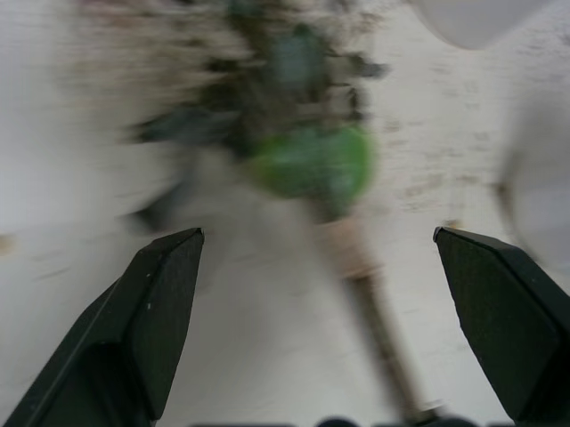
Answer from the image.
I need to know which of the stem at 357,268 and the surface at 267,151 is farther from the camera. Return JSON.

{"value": "stem at 357,268"}

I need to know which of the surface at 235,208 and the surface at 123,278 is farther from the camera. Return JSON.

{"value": "surface at 235,208"}

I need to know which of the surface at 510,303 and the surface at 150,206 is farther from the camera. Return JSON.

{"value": "surface at 150,206"}

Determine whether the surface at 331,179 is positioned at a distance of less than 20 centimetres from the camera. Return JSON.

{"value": true}

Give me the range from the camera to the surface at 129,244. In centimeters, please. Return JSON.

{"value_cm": 11.7}

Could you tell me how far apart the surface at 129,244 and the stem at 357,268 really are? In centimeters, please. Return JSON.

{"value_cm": 8.9}

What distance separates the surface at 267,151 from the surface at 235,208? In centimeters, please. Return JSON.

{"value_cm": 3.1}

